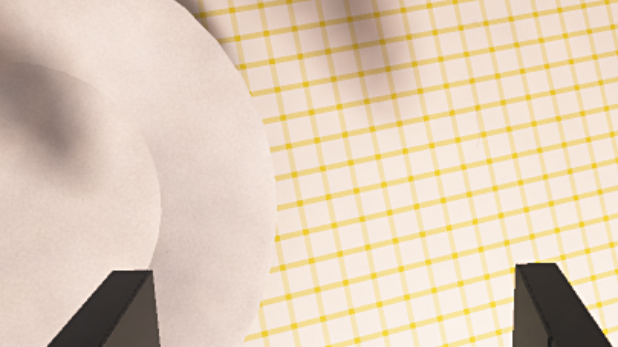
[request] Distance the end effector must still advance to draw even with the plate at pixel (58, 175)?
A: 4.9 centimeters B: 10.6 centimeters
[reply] A
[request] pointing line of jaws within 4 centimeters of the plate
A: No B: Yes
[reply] A
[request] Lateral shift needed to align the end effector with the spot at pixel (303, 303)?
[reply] 1.4 centimeters to the left
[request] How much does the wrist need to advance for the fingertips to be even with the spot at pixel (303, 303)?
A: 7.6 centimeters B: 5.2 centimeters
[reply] B
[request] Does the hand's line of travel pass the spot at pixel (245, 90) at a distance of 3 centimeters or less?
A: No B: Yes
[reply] A
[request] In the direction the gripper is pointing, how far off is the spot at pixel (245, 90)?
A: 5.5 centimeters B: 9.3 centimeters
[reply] A
